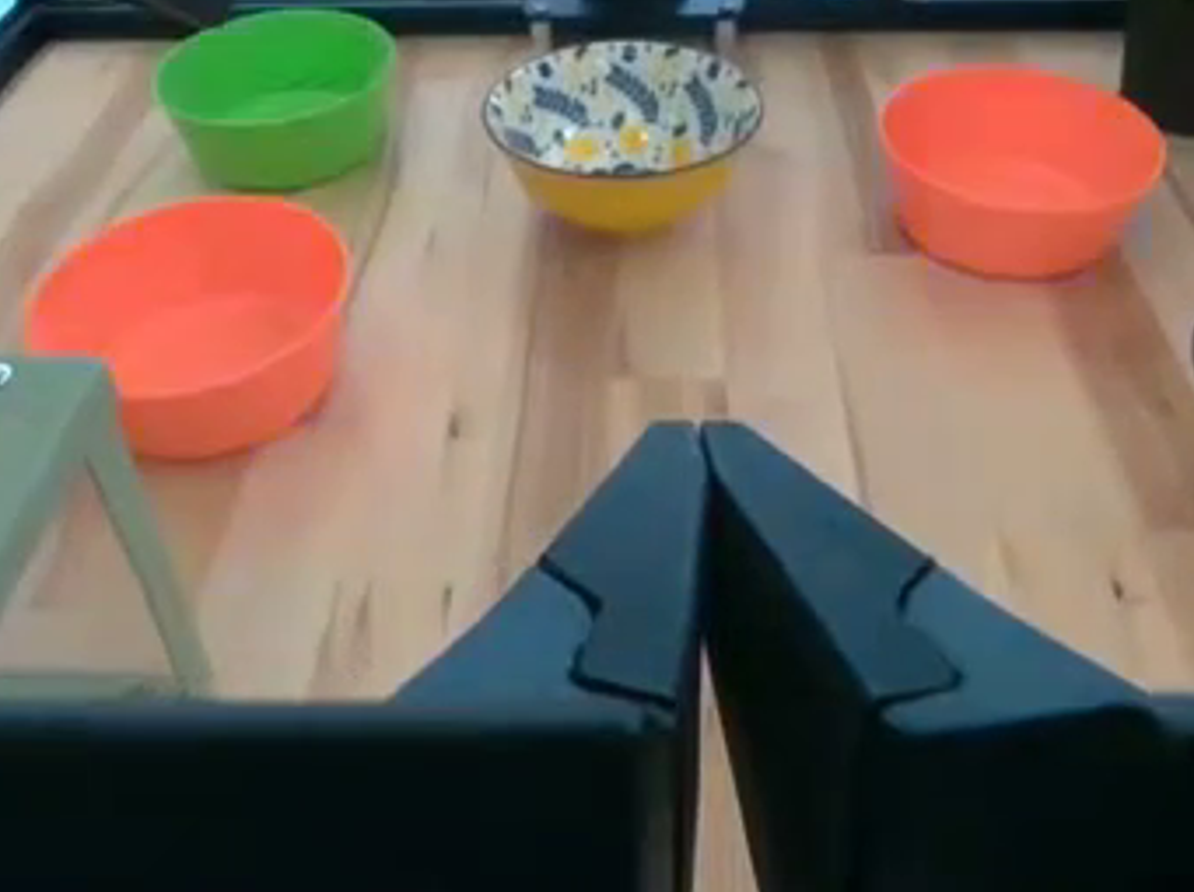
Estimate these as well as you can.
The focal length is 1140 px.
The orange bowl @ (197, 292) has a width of 12 centimetres.
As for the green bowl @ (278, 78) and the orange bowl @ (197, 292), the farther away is the green bowl.
